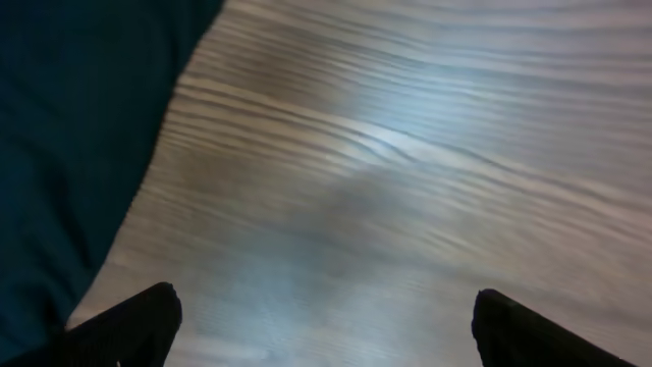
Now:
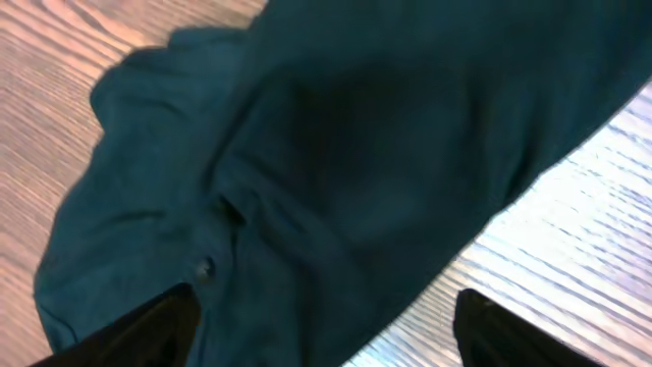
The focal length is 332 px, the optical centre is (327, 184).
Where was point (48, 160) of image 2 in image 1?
out of view
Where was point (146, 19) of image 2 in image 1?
out of view
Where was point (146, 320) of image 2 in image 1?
on the gripper
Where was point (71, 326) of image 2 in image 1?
out of view
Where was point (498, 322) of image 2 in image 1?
on the gripper
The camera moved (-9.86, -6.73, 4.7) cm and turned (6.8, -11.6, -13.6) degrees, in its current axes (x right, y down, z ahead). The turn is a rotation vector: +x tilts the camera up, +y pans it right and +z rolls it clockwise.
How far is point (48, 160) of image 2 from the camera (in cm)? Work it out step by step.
In image 1: out of view, so can't triangulate
Depth by eye ≈ 22.0 cm
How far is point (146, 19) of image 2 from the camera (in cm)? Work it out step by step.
In image 1: out of view, so can't triangulate
Depth by eye ≈ 19.6 cm
